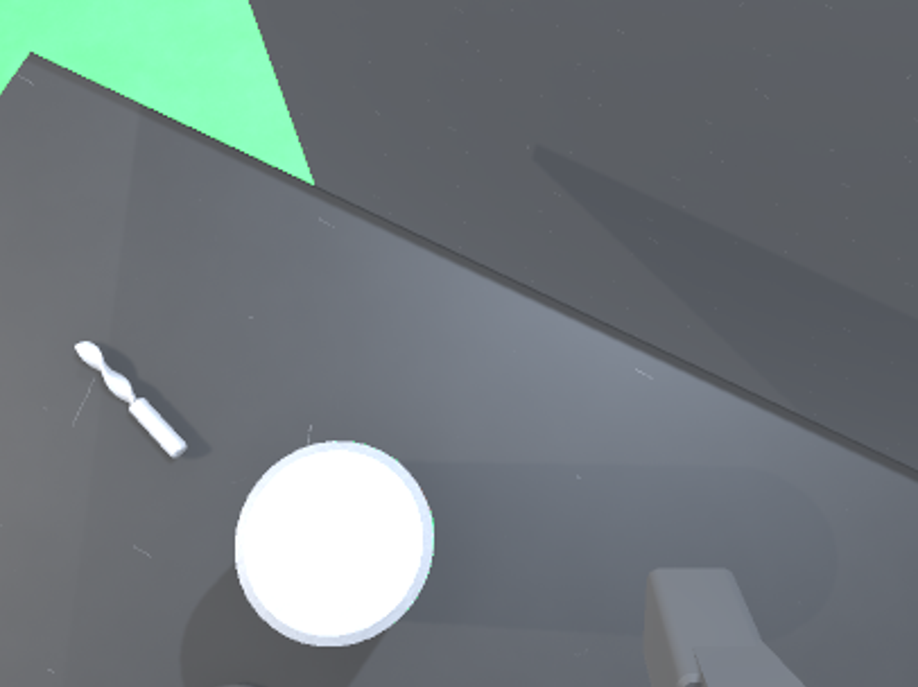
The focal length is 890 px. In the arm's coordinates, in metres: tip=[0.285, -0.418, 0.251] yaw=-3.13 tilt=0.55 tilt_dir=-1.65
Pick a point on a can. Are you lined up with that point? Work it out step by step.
Can: at (333, 543)
Where the gripper would land: (371, 550)
Offset right in the picture ≈ -0.014 m
Offset up in the picture ≈ 0.002 m
Picture right, in the arm's axes = (cos(yaw), sin(yaw)) = (cos(-3.13), sin(-3.13)) = (-1.000, -0.012)
Picture up, in the arm's axes = (-sin(yaw), cos(yaw)) = (0.012, -1.000)
Move = offset right · picture right + offset up · picture up = -0.014 · (-1.000, -0.012) + 0.002 · (0.012, -1.000) = (0.014, -0.002) m
New position = tip + move = (0.285, -0.418) + (0.014, -0.002) = (0.299, -0.420) m
Distance to move = √(0.014² + (-0.002)²) = 0.014 m
Lined up (within 0.02 m)? 0.014 < 0.02, so yes
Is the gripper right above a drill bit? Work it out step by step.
Drill bit: at (139, 405)
Where the gripper would land: (371, 550)
Offset right in the picture ≈ -0.122 m
Offset up in the picture ≈ 0.065 m
Picture right, in the arm's axes = (cos(yaw), sin(yaw)) = (cos(-3.13), sin(-3.13)) = (-1.000, -0.012)
Picture up, in the arm's axes = (-sin(yaw), cos(yaw)) = (0.012, -1.000)
Move = offset right · picture right + offset up · picture up = -0.122 · (-1.000, -0.012) + 0.065 · (0.012, -1.000) = (0.123, -0.064) m
New position = tip + move = (0.285, -0.418) + (0.123, -0.064) = (0.408, -0.482) m
Distance to move = √(0.123² + (-0.064)²) = 0.139 m
Lined up (within 0.02 m)? 0.139 ≥ 0.02, so no
